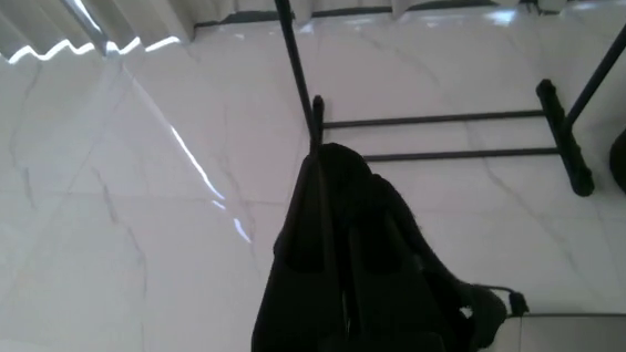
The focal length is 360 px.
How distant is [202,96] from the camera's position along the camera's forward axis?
1.356 m

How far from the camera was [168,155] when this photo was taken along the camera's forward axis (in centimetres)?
122.6

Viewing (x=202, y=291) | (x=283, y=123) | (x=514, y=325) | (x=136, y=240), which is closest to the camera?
(x=514, y=325)

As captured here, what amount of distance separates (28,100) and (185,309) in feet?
4.127

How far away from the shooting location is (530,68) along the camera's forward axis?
121.7 centimetres

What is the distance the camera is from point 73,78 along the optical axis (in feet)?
4.986

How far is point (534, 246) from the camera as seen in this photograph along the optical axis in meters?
0.902

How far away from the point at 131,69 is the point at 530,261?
1585 millimetres

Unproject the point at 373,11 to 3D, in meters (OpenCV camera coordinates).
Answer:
(0.251, -0.677, 1.474)

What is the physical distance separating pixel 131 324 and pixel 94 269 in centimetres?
22.5

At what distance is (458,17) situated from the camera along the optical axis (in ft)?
4.610

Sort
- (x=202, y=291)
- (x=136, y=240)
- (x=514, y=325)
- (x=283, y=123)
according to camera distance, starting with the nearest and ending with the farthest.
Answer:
(x=514, y=325)
(x=202, y=291)
(x=136, y=240)
(x=283, y=123)

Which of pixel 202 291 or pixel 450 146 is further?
pixel 450 146

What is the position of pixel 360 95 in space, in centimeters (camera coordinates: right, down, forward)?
(16.6, -28.0, 125.9)

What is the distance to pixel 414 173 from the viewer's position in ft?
3.482

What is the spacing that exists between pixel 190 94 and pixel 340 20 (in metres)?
0.694

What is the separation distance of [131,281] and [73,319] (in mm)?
175

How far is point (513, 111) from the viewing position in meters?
1.116

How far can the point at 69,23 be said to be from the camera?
1475 mm

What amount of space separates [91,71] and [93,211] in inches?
29.09

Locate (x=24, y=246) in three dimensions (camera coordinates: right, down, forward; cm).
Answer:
(-91.8, 22.5, 110.3)
